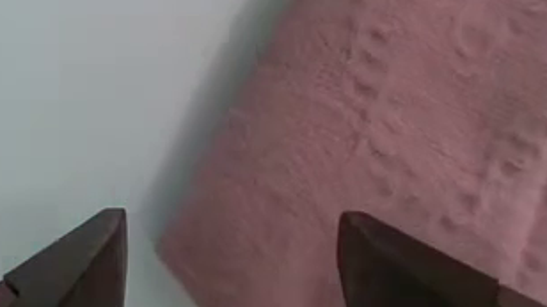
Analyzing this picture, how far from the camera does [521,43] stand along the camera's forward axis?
17.1cm

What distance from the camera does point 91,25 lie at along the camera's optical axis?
5.86 inches

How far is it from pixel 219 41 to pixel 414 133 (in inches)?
2.29

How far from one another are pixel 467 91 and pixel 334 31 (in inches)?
1.59

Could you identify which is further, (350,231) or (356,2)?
(356,2)

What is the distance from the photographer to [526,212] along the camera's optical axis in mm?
172

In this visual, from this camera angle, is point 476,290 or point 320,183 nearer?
point 476,290

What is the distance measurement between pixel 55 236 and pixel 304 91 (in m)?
0.07

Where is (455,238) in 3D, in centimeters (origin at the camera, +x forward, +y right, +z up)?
(16.1, 4.6, -2.2)

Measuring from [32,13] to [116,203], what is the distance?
5.5cm

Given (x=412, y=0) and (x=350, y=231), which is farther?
(x=412, y=0)

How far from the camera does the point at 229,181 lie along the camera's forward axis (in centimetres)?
14.6

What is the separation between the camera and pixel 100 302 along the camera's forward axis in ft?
0.26

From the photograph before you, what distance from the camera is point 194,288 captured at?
0.474 feet

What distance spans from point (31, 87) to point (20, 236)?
0.04m

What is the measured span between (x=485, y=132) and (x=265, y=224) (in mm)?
67

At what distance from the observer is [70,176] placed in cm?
14.5

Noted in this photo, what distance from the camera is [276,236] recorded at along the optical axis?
0.475 feet

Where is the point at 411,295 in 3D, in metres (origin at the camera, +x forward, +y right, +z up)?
(0.082, 0.018, -0.019)

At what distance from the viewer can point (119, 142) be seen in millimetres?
150

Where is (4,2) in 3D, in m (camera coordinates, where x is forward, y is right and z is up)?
(0.140, -0.071, 0.040)
